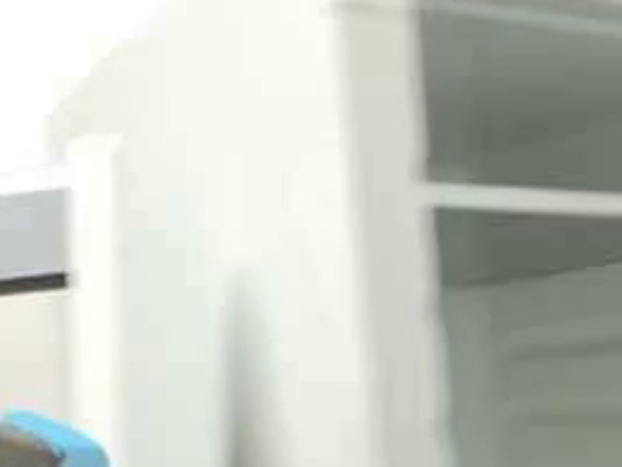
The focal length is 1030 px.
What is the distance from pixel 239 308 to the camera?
1.506ft

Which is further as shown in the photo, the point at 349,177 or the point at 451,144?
the point at 451,144

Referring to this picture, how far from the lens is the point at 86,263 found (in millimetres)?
416

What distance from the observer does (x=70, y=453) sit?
119mm

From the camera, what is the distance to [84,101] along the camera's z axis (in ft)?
2.068

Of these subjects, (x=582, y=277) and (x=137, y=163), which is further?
(x=582, y=277)

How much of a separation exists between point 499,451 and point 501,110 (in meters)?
0.245

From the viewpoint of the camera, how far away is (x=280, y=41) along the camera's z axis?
1.460ft

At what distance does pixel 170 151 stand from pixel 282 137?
0.351ft

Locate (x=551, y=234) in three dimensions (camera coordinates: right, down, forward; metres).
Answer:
(0.126, 0.002, 0.567)

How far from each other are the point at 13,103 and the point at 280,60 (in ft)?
2.745

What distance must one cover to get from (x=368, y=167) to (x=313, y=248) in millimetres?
38

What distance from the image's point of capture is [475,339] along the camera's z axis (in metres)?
0.763

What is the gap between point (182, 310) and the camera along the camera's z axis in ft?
1.682

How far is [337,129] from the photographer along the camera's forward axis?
41.0 centimetres

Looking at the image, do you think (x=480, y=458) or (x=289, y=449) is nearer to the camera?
(x=289, y=449)

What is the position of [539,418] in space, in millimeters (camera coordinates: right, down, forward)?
(155, 126, 714)

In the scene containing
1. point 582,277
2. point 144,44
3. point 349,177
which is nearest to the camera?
point 349,177

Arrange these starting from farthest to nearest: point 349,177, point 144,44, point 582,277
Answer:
1. point 582,277
2. point 144,44
3. point 349,177

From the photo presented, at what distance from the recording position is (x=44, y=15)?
117.6cm

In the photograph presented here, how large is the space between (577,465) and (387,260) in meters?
0.348

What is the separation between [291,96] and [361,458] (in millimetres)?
151

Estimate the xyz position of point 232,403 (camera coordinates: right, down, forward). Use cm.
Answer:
(-3.5, 7.7, 46.4)
